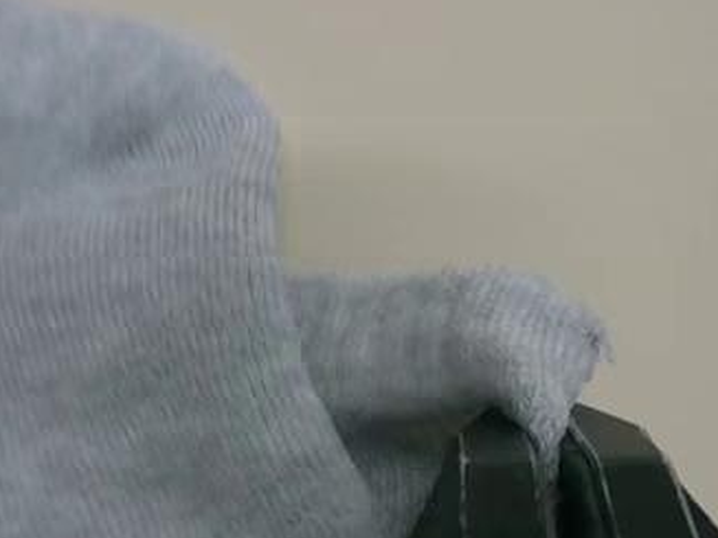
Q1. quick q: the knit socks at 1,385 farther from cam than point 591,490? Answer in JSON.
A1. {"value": true}

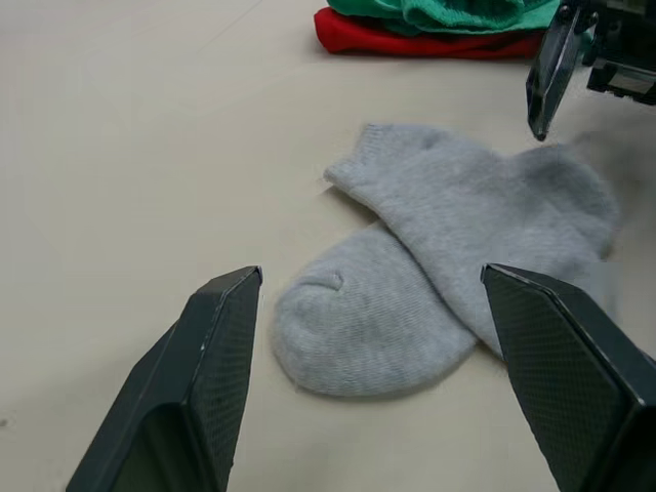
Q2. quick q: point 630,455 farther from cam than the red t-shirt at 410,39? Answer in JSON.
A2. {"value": false}

